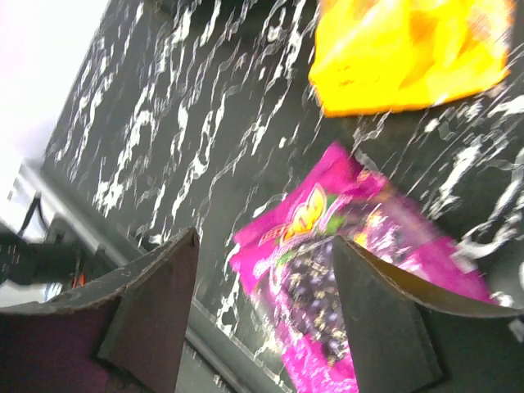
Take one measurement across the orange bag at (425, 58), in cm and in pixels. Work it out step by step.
Actual size ≈ 13.4 cm
Edges: (315, 58), (506, 58)
Size in pixels = 506 − 315 = 191 px
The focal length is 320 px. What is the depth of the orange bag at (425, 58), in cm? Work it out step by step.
Distance from the camera = focal length × actual size ÷ size in pixels = 320 × 13.4 ÷ 191 = 22.5 cm
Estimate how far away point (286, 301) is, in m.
0.22
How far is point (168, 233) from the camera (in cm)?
38.9
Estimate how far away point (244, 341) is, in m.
0.31
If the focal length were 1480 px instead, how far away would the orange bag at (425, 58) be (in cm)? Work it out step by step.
Distance from the camera = focal length × actual size ÷ size in pixels = 1480 × 13.4 ÷ 191 = 103.8 cm
